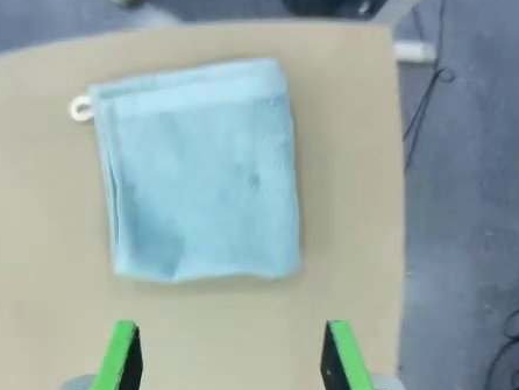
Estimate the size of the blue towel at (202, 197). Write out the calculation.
Actual size ≈ 17.7 cm
Edges: (185, 70), (213, 276)
Size in pixels = √((213 − 185)² + (276 − 70)²) = 208 px
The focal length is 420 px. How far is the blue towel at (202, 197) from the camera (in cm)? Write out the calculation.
Distance from the camera = focal length × actual size ÷ size in pixels = 420 × 17.7 ÷ 208 = 35.7 cm
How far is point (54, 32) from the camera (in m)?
1.224
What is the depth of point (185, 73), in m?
0.341
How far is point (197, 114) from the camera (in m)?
0.344
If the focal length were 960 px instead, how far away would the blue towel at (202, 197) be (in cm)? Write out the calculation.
Distance from the camera = focal length × actual size ÷ size in pixels = 960 × 17.7 ÷ 208 = 81.7 cm
